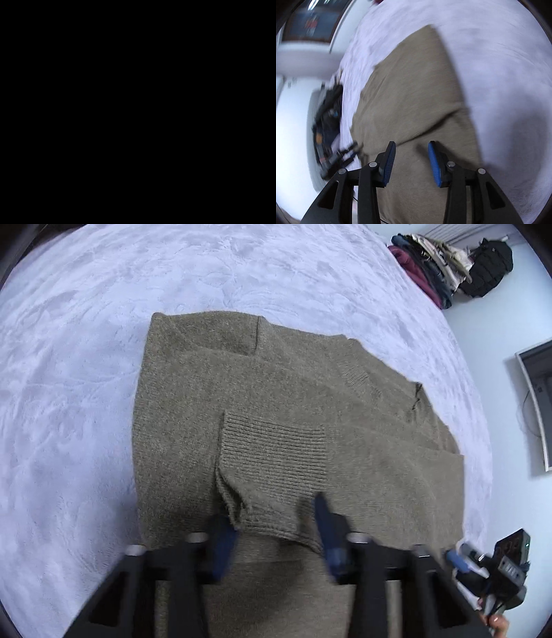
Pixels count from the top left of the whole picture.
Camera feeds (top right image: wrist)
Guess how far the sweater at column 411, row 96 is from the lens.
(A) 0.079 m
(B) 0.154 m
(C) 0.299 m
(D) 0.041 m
B

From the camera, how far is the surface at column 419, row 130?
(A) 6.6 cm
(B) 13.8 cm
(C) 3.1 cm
B

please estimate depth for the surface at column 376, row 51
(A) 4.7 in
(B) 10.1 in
B

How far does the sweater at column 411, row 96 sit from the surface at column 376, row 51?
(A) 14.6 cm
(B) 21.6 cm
B

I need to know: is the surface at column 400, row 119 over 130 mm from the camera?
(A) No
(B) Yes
B

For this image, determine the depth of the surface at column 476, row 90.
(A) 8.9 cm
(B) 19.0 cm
A

